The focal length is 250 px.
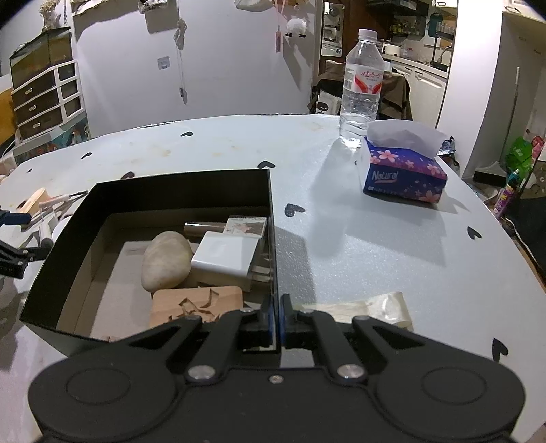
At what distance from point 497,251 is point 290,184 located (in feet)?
1.019

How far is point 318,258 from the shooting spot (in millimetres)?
247

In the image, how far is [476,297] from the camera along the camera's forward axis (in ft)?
0.674

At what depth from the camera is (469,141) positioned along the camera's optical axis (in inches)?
46.64

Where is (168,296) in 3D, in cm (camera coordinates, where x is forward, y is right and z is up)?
(18.4, -8.7, -4.8)

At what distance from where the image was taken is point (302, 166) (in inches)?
14.83

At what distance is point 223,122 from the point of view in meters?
0.522

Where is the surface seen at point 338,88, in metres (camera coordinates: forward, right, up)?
(0.929, 0.254, 0.631)

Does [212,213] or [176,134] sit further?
[176,134]

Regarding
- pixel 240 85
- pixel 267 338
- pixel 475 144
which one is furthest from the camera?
pixel 475 144

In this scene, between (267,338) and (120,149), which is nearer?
(267,338)

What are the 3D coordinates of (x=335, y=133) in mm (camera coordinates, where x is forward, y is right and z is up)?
(478, 116, 209)

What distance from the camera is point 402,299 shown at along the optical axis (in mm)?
201

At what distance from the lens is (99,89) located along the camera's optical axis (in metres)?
0.834

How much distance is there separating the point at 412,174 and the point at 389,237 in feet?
0.318

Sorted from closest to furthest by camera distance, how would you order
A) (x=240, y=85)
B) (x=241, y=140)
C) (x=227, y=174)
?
(x=227, y=174) < (x=241, y=140) < (x=240, y=85)

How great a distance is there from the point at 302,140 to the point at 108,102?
1079 mm

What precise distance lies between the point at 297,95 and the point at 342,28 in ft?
7.221

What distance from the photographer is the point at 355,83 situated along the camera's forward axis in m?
0.356

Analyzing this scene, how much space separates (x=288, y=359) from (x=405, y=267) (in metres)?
0.152

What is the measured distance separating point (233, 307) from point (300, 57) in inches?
43.26

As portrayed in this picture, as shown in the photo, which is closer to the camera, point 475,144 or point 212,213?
point 212,213

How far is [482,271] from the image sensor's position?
9.05 inches
